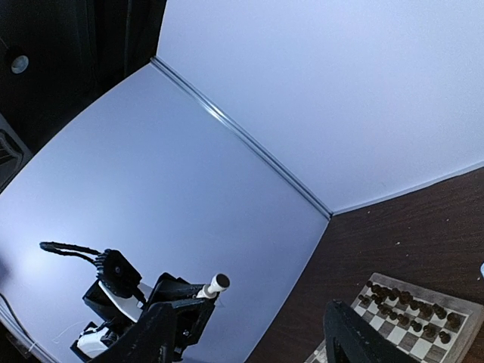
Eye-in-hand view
sideways move needed to align with the board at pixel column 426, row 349?
right by 279mm

Do we move right or left to line up with the pawn at pixel column 417, row 327?
right

Still short of the board after the jaws advance 40mm straight ahead?
yes

Does the hand have to go higher or lower in its camera image to point at the pawn at pixel column 417, row 327?
down

how far ahead of the gripper tips is the pawn at pixel column 417, row 327 along its axis
121mm

